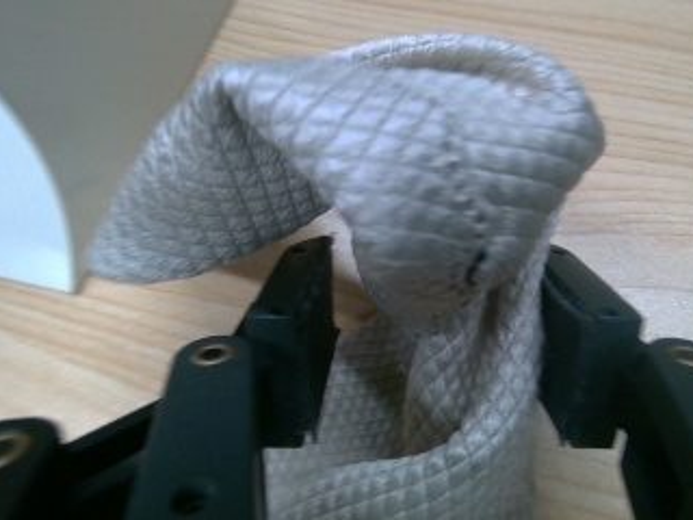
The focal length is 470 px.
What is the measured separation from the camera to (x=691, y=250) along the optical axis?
0.12 meters

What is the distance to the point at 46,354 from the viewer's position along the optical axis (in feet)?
0.44

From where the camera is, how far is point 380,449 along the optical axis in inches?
3.70

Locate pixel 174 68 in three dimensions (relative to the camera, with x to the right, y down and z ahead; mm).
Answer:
(-57, -64, 163)

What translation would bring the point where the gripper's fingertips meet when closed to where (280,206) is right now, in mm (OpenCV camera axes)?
(-31, -17, -17)

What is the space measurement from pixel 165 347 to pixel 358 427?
0.204 ft

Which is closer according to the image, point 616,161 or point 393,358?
point 393,358

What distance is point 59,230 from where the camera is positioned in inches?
5.93

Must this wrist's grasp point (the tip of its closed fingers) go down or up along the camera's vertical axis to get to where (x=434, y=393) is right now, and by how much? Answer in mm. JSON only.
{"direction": "down", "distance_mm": 18}

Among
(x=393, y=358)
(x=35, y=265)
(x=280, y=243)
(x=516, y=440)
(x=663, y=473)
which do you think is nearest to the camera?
(x=663, y=473)

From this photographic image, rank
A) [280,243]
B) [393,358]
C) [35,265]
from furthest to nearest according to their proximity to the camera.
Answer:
[35,265]
[280,243]
[393,358]

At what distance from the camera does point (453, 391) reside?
0.08m

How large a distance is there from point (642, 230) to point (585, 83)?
5.5cm

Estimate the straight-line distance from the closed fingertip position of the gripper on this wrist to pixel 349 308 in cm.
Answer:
1.8

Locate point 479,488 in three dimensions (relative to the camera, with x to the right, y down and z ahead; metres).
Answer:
(0.022, 0.038, 0.075)

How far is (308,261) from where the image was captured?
9.3cm

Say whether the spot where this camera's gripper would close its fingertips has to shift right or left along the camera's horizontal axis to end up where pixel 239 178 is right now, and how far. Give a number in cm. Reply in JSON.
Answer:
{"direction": "left", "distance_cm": 3.7}

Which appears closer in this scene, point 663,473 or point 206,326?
point 663,473

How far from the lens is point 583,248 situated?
125 millimetres

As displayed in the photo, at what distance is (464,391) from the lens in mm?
83

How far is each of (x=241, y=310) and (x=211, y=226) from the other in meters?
0.04

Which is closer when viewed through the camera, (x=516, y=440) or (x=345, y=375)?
(x=516, y=440)

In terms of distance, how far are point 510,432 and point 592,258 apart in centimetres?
6.8

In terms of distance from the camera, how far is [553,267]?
0.09m

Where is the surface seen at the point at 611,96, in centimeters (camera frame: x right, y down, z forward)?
(8.6, -5.3, 14.4)

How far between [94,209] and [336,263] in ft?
0.24

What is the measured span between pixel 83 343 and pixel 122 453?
0.08m
